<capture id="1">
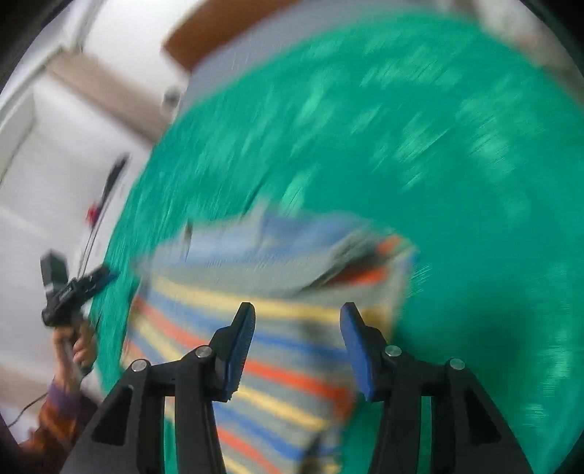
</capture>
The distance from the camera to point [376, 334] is 9 cm.
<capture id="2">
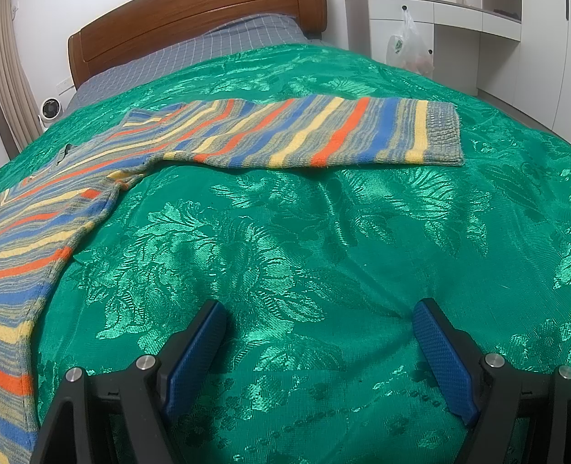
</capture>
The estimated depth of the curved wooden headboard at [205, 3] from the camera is 126 cm.
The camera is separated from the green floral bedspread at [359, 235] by 12 cm.
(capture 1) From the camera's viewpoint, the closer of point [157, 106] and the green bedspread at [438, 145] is the green bedspread at [438, 145].
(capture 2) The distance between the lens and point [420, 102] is 20 cm.
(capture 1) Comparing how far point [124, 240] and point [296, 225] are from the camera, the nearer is point [296, 225].
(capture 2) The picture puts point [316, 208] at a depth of 14 cm.
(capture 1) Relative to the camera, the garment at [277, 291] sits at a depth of 17 cm.
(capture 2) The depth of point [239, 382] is 9 cm.
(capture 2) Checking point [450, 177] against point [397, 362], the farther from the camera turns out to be point [450, 177].
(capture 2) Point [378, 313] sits 10 cm from the camera.
